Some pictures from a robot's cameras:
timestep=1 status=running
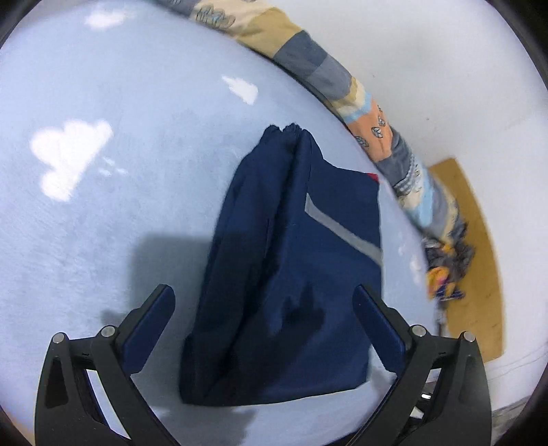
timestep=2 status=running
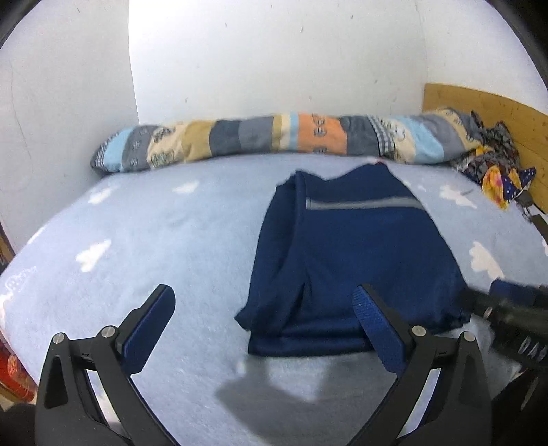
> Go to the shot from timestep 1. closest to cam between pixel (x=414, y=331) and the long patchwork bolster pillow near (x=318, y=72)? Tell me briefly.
Pixel (x=414, y=331), it seems.
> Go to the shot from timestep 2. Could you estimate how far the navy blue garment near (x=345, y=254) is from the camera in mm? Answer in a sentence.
The camera is 212 mm from the navy blue garment near (x=345, y=254).
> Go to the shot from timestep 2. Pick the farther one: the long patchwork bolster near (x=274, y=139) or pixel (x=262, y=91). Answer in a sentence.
It would be pixel (x=262, y=91).
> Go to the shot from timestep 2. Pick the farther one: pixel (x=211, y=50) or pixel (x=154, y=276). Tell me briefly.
Farther: pixel (x=211, y=50)
